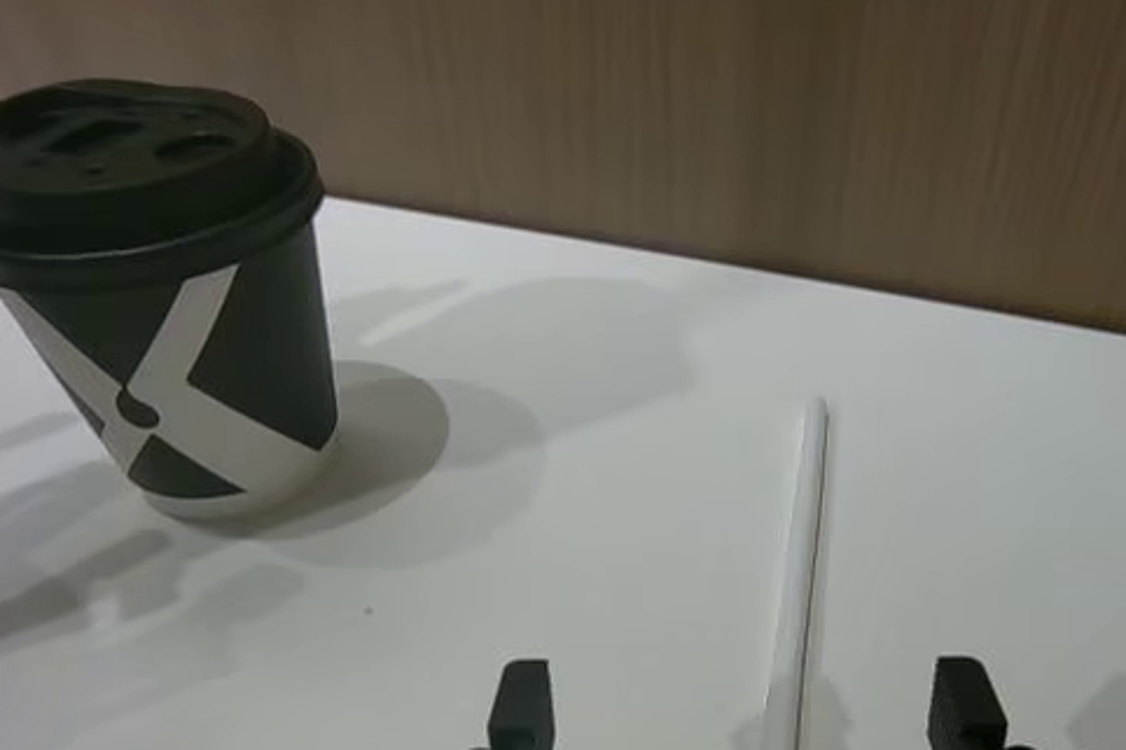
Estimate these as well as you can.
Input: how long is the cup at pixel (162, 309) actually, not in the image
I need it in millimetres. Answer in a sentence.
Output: From one end to the other, the cup at pixel (162, 309) is roughly 117 mm.
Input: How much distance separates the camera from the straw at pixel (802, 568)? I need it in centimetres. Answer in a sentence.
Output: In camera coordinates, the straw at pixel (802, 568) has a depth of 27.5 cm.
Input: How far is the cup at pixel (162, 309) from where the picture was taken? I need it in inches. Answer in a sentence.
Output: Relative to the camera, the cup at pixel (162, 309) sits at a depth of 8.8 in.
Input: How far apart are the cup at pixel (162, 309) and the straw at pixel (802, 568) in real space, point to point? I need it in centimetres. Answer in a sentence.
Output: The distance from the cup at pixel (162, 309) to the straw at pixel (802, 568) is 18.4 cm.
